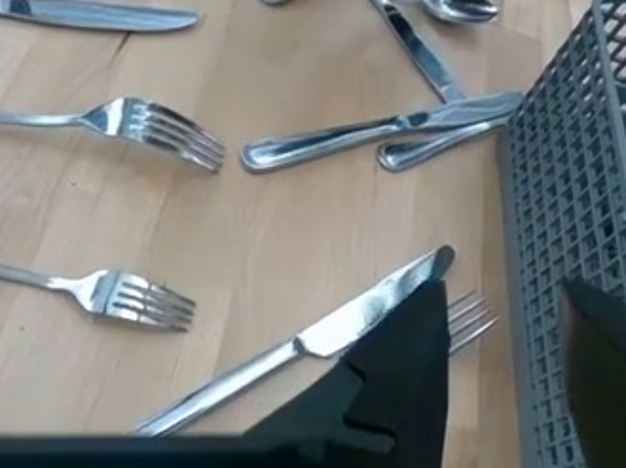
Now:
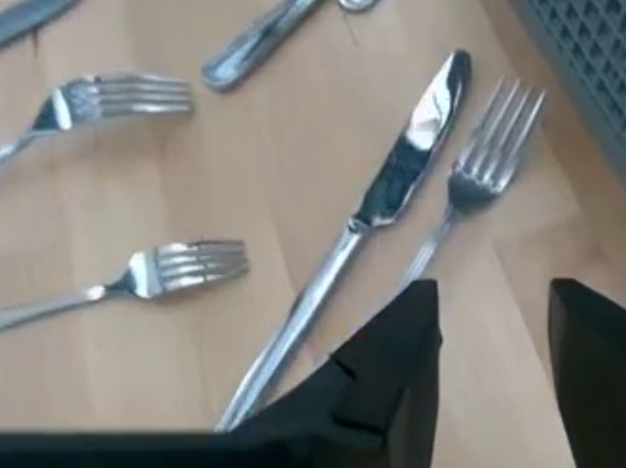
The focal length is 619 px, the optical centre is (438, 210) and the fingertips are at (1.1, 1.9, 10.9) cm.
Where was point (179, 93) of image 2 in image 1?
[215, 154]
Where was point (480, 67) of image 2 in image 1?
[459, 265]
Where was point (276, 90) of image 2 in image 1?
[292, 193]
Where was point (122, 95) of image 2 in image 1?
[171, 131]
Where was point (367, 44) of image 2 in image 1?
[382, 197]
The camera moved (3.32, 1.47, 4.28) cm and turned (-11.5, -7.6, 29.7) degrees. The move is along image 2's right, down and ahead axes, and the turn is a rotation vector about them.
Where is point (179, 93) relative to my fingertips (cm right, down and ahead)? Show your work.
In image 1: (215, 154)
Lens distortion: small
With the camera's turn undone = (215, 154) rotated by (11.5, 7.6, -29.7) degrees = (268, 132)
Shift in x = 268 − 179 = 89 px
Pixels from centre = 268 − 438 = -170 px
Depth = (focal length × move right − pixels from centre × move ahead) ÷ shift = (619 × 3.32 − (-170) × 4.28) ÷ 89 = (2055.08 − (-727.6)) ÷ 89 = 2782.68 ÷ 89 = 31.3 cm
Right of the camera = (x − centre x) × depth ÷ focal length = (179 − 438) × 31.3 ÷ 619 = -13.1 cm
Down from the camera = (y − centre y) × depth ÷ focal length = (93 − 210) × 31.3 ÷ 619 = -5.9 cm
From the fingertips = (right, down, depth) − fingertips = (-13.1, -5.9, 31.3) − (1.1, 1.9, 10.9) = (-14.2, -7.8, 20.4) cm
Between the fingers? no
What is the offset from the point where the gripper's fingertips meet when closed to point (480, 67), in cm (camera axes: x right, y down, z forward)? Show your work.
In image 1: (459, 265)
Lens distortion: small
With the camera's turn undone = (459, 265) rotated by (11.5, 7.6, -29.7) degrees = (532, 106)
Shift in x = 532 − 480 = 52 px
Pixels from centre = 532 − 438 = 94 px
Depth = (focal length × move right − pixels from centre × move ahead) ÷ shift = (619 × 3.32 − 94 × 4.28) ÷ 52 = (2055.08 − 402.32) ÷ 52 = 1652.76 ÷ 52 = 31.8 cm
Right of the camera = (x − centre x) × depth ÷ focal length = (480 − 438) × 31.8 ÷ 619 = 2.2 cm
Down from the camera = (y − centre y) × depth ÷ focal length = (67 − 210) × 31.8 ÷ 619 = -7.3 cm
From the fingertips = (right, down, depth) − fingertips = (2.2, -7.3, 31.8) − (1.1, 1.9, 10.9) = (1.1, -9.2, 20.9) cm
Between the fingers? no
